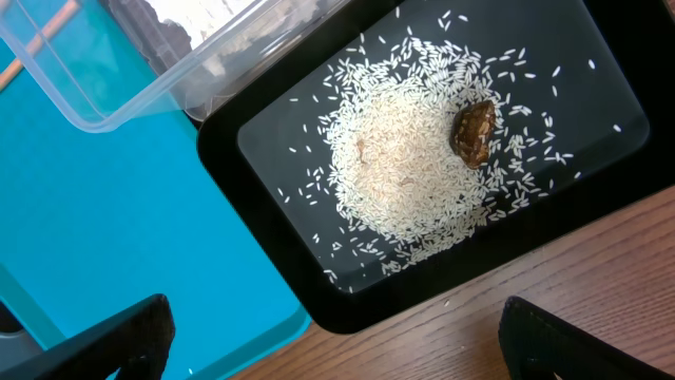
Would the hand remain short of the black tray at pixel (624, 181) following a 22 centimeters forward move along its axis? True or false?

false

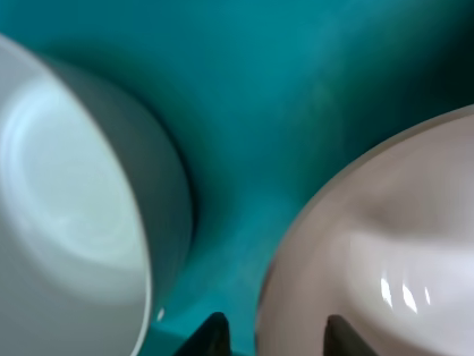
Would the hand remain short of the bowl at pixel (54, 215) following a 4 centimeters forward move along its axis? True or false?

true

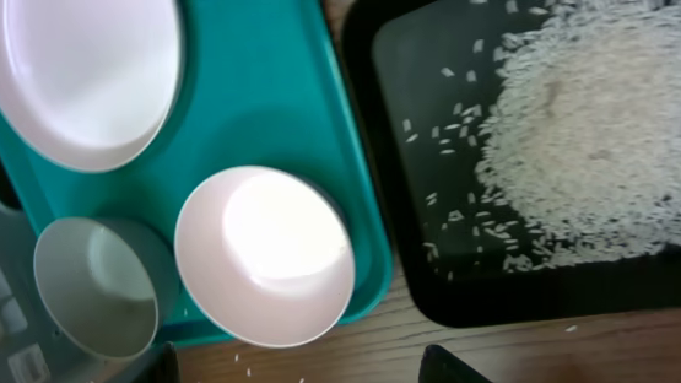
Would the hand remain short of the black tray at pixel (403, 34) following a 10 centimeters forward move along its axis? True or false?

true

